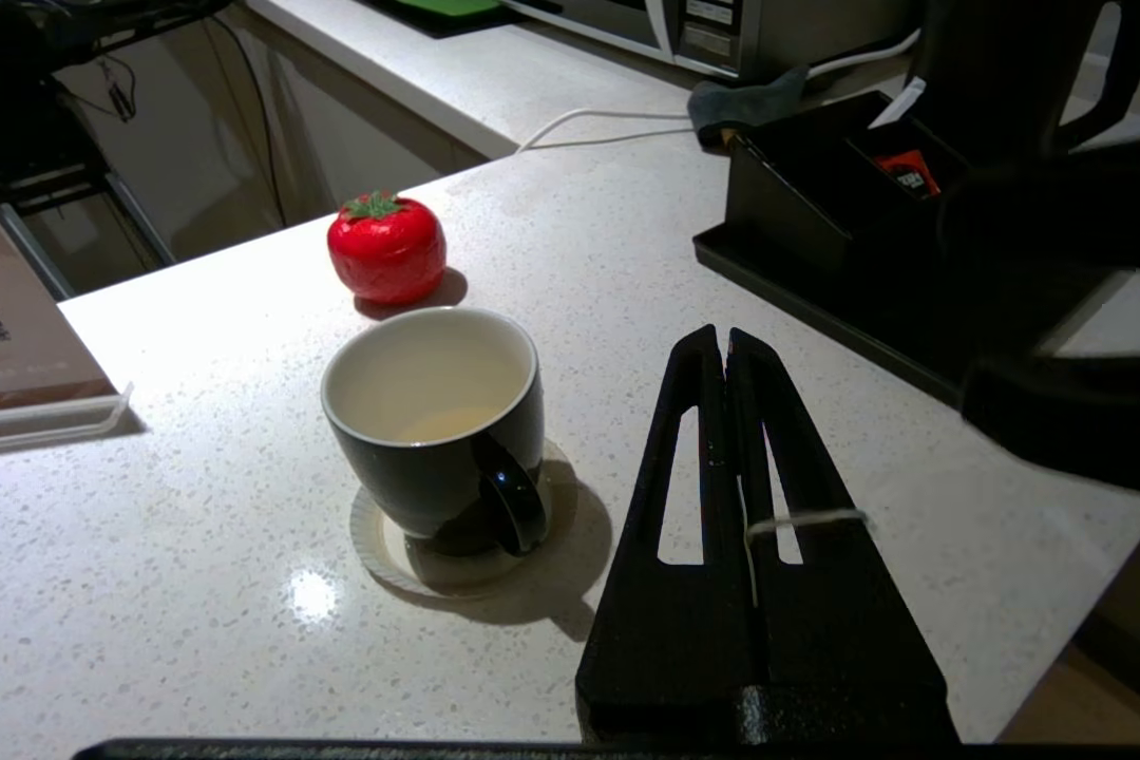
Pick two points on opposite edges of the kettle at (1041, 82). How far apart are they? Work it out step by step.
Physical size ≈ 16.2 cm
Edges: (926, 82), (1138, 82)
Size in pixels = 1138 − 926 = 212 px
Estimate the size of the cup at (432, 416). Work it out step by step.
Physical size ≈ 11.8 cm
Edges: (427, 308), (440, 552)
Size in pixels = √((440 − 427)² + (552 − 308)²) = 244 px
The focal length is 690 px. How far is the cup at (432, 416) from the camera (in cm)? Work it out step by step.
Distance from the camera = focal length × physical size / size in pixels = 690 × 11.8 / 244 = 33.4 cm
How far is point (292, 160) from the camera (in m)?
1.447
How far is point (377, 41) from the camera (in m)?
0.911
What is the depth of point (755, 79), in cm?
71.5
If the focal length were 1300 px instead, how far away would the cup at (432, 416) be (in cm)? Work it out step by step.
Distance from the camera = focal length × physical size / size in pixels = 1300 × 11.8 / 244 = 62.9 cm
